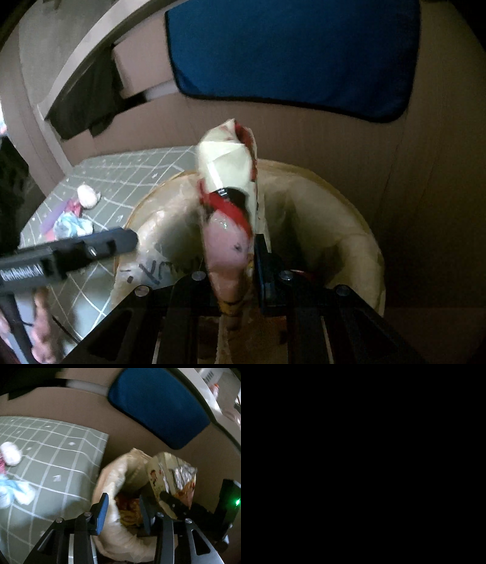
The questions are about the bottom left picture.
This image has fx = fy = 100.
the green checked mat at (56,457) depth (mm) ... 167
measured depth of the trash bag at (107,483) (mm) ... 148
pixel (109,492) distance from viewpoint (mm) ... 145
pixel (69,394) depth from viewpoint (mm) ... 190
pixel (94,449) camera depth (mm) ... 237
more remote of pixel (169,479) and pixel (125,550) ... pixel (169,479)
